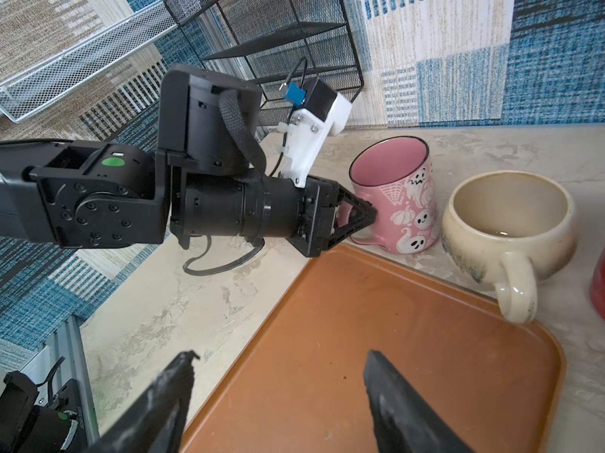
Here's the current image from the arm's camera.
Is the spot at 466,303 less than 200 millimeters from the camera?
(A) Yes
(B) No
B
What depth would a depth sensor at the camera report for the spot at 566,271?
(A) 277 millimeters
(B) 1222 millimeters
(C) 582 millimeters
A
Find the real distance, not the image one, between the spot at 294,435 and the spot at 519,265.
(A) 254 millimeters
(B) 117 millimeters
A
